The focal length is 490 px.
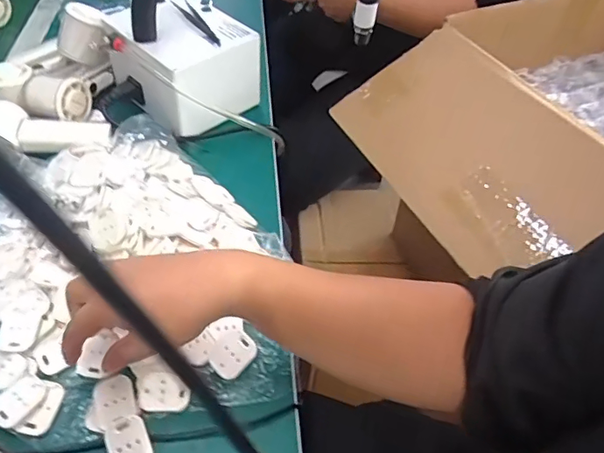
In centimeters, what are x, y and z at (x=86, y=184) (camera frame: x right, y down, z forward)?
(-22.5, -4.4, 49.8)

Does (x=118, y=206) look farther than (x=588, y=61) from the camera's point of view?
No

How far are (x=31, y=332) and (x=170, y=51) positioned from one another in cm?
32.4

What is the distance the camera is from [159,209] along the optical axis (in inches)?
19.09

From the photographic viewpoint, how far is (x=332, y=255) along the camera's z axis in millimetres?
868

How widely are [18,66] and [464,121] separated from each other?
1.716 ft

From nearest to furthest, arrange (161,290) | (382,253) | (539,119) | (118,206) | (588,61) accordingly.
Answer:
(161,290) < (118,206) < (539,119) < (588,61) < (382,253)

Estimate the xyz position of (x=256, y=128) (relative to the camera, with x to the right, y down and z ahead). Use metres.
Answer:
(-0.053, -0.115, 0.571)

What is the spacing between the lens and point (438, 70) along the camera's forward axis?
54.3 centimetres

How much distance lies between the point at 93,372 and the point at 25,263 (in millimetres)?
130

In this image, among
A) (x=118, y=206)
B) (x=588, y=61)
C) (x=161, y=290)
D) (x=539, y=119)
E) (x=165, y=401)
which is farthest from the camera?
(x=588, y=61)

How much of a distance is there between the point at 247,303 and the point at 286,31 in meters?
0.713

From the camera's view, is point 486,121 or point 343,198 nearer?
point 486,121

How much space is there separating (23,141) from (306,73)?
0.573 meters

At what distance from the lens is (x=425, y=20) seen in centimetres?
73.7

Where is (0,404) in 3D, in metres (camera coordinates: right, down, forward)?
(-0.233, 0.138, 0.372)

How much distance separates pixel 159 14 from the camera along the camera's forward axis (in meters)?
0.572

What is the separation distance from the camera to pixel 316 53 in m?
0.927

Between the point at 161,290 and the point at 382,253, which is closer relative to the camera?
the point at 161,290

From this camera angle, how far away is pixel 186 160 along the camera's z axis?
55.5 centimetres

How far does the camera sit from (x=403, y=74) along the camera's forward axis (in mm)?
557

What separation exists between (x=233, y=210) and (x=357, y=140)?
0.552 ft

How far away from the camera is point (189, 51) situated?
1.770ft
